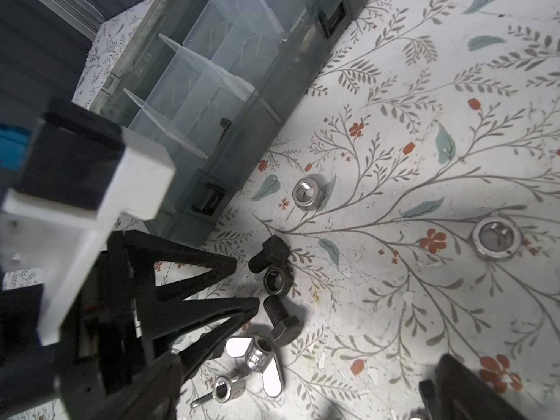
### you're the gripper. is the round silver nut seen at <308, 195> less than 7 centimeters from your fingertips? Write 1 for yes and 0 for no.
0

